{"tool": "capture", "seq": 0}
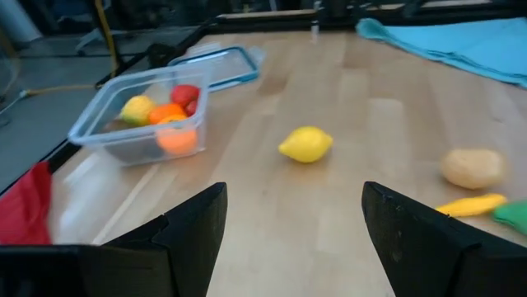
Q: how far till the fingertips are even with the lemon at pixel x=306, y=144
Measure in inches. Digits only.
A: 7.6
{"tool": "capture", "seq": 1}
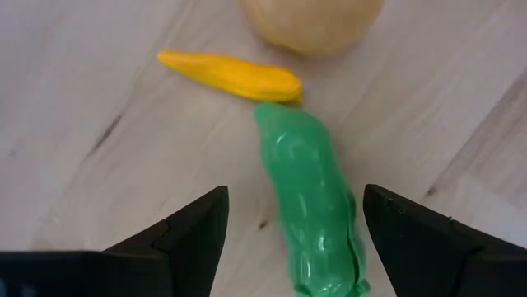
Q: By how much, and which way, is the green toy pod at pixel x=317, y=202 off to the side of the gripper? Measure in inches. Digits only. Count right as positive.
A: +0.3
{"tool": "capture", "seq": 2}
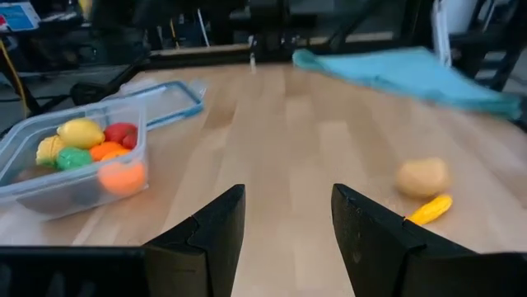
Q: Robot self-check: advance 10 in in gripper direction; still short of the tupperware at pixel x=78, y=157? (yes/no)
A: no
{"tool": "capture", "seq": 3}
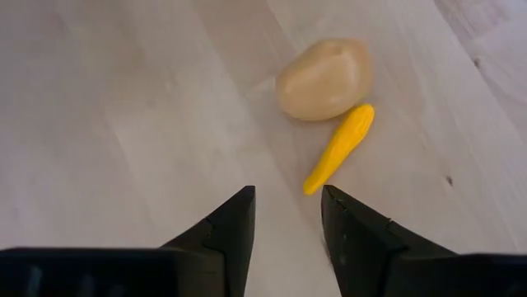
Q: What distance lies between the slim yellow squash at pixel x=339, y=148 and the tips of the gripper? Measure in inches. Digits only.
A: 2.6
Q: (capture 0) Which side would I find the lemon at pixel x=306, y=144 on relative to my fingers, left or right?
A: right
